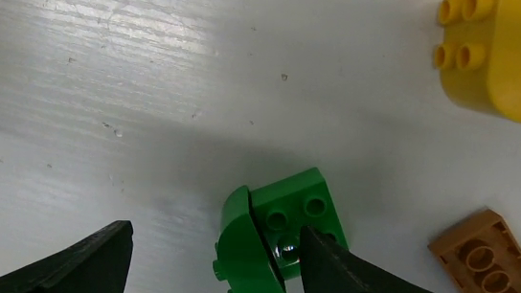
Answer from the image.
Operator: Which way would a fan aimed from the green lego seen at (262, 220) at the orange lego seen at (480, 254) push the air, right or left as seen by the camera?
[A] left
[B] right
Robot: B
Operator: Suppose the orange lego seen at (480, 254) is dragged straight away from the green lego seen at (262, 220). Which way does it move in the camera's view, right or left?
[A] left
[B] right
Robot: B
